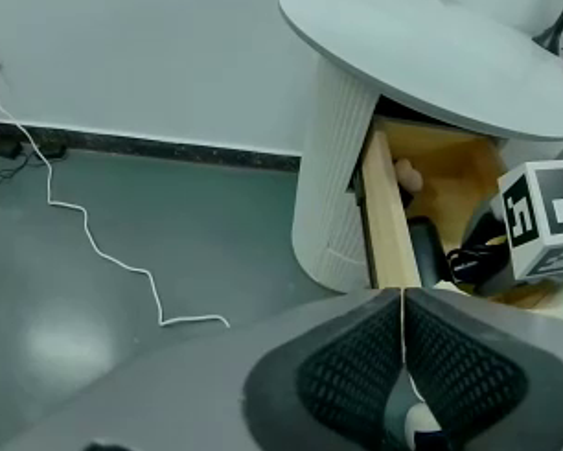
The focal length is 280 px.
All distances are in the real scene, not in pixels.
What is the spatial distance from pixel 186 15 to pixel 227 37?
12.8 cm

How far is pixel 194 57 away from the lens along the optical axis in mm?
764

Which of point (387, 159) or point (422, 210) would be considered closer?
point (387, 159)

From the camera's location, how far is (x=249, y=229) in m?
1.01

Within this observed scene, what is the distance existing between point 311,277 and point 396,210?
61.9cm

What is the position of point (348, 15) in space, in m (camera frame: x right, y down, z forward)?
(0.066, -0.267, 0.287)

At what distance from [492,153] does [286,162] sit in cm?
80.4

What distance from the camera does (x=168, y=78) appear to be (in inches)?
32.87

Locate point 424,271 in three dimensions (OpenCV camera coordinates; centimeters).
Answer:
(15.8, 6.0, 29.5)

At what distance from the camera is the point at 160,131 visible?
3.375 ft

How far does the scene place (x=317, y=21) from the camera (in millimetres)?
264

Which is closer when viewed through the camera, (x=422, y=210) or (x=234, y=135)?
(x=422, y=210)

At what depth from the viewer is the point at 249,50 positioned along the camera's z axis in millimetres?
720

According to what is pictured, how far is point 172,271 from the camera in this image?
0.93 m

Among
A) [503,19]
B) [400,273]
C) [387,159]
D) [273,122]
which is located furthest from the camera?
[273,122]

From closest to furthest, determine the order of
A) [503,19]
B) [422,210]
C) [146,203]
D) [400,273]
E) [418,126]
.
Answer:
[400,273]
[418,126]
[422,210]
[503,19]
[146,203]

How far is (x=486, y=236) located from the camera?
0.911 feet

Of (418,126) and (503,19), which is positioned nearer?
(418,126)

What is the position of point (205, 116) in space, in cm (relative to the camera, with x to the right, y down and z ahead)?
(-27.5, -35.2, 94.6)

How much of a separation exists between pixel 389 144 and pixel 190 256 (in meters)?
0.74

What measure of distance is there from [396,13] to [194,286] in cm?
88.3

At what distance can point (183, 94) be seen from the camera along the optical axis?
880mm

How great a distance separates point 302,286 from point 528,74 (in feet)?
2.72
